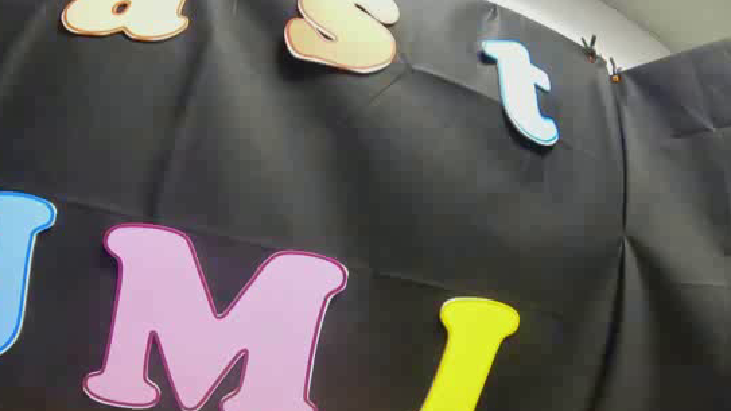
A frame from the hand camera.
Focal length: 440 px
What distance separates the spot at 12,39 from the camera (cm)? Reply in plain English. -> Depth: 56.9 cm.
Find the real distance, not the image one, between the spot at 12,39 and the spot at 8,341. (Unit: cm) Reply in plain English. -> Close to 64.9 cm.
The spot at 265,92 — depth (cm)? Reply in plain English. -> Looks like 71.4 cm.
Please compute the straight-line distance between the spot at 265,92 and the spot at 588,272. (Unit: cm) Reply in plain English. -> It's about 79.6 cm.
